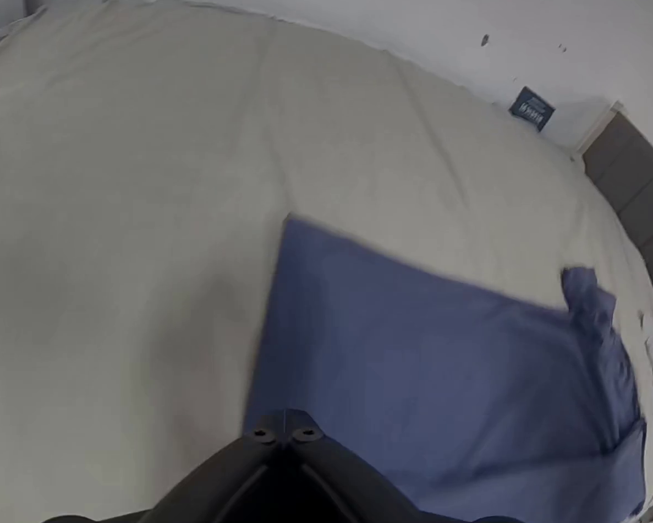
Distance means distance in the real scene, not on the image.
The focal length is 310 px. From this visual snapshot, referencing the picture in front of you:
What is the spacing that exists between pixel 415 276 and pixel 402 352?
3.03 inches

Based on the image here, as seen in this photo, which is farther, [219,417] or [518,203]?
[518,203]

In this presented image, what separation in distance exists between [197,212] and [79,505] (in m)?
0.23

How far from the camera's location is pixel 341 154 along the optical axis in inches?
13.70

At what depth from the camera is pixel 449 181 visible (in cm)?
40.6

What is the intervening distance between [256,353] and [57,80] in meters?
0.45

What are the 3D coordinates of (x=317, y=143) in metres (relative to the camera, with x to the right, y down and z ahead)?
(-0.007, -0.134, 0.343)

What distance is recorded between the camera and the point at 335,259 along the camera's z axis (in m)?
0.26

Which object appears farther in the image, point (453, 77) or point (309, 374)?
point (453, 77)

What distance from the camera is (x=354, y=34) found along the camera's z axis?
777mm

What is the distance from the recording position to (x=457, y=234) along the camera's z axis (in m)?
0.35

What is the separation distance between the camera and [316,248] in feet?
0.85

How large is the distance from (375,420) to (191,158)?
0.27m

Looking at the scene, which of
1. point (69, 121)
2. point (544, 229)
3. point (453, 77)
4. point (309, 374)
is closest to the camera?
point (309, 374)

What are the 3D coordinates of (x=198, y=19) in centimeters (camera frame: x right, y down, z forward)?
(-25.2, -53.1, 50.8)

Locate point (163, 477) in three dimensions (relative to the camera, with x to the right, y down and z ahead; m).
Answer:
(-0.091, 0.127, 0.136)

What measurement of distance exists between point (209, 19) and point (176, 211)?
0.59 meters

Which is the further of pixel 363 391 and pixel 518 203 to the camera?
pixel 518 203

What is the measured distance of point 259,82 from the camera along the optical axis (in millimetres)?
390

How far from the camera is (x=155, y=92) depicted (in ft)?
1.01

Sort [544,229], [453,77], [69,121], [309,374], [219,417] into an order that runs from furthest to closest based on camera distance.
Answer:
[453,77] > [544,229] > [69,121] > [309,374] > [219,417]

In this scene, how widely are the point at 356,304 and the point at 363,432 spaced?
9.7 centimetres

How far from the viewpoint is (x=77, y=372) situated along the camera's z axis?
0.475ft
